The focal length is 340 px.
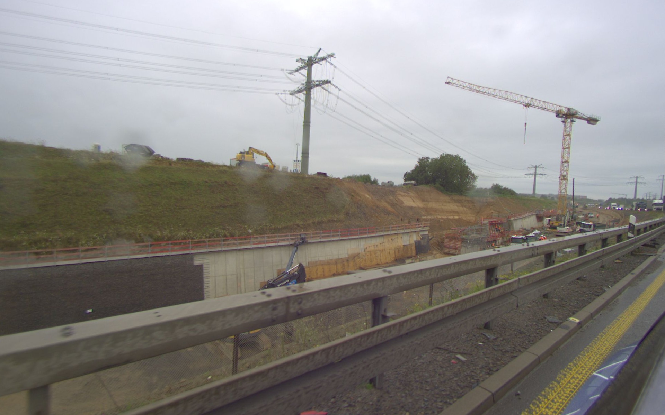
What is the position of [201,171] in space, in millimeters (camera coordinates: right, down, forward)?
(-19460, -4830, 52722)

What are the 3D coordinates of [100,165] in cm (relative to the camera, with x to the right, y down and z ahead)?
(-2950, -476, 4452)

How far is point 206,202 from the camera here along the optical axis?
154ft

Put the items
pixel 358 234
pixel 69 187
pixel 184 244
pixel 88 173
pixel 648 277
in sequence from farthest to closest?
1. pixel 358 234
2. pixel 88 173
3. pixel 69 187
4. pixel 184 244
5. pixel 648 277

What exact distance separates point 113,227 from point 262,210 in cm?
1920

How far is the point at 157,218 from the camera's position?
40585mm

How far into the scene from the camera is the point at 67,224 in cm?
3512

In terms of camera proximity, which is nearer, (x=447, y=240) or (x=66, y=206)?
(x=66, y=206)

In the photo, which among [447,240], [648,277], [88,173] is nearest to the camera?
[648,277]

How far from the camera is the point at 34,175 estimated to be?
38916 mm

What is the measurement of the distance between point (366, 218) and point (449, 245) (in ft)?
79.0

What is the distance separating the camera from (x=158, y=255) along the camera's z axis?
114ft

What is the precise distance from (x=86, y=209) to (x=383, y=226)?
43677 millimetres

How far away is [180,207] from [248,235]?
402 inches

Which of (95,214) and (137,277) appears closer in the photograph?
(137,277)

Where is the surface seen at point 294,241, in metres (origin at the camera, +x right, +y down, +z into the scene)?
(-4.35, 4.86, 45.17)

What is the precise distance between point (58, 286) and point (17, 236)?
684 centimetres

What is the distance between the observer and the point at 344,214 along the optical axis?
58.7 metres

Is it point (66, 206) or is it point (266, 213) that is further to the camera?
point (266, 213)

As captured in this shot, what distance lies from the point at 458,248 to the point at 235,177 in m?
48.4

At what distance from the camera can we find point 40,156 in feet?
146

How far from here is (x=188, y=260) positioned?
36754 mm

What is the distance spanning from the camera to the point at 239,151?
63930 millimetres
